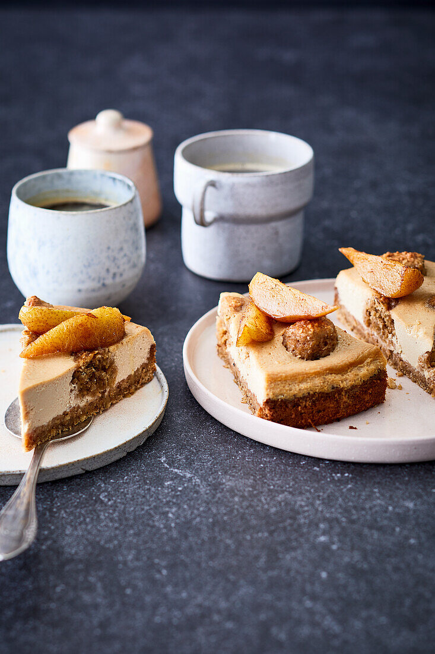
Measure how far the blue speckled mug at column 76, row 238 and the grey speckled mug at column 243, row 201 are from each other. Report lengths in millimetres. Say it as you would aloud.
one hundred seventeen millimetres
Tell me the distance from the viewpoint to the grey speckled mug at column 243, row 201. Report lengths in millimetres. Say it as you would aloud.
seven hundred five millimetres
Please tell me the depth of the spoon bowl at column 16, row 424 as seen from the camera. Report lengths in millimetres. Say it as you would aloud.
five hundred eighty millimetres
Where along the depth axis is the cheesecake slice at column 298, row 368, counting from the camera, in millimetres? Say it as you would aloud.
five hundred seventy-four millimetres
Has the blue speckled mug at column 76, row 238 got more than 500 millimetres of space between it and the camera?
yes
